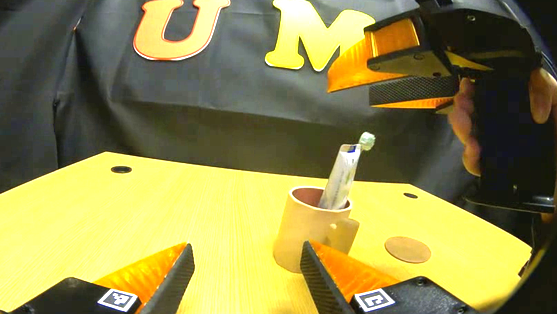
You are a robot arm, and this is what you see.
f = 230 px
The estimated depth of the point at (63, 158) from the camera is 17 inches.
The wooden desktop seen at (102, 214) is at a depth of 10 inches.
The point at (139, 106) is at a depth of 20 inches.
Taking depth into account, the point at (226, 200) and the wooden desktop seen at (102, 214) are 9 inches apart.
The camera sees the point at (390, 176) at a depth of 28 inches.
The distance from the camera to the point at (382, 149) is 26 inches.
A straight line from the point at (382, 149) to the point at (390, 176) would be 5 inches long.
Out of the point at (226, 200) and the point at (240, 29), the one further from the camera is the point at (240, 29).
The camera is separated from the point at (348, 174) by 8 inches.
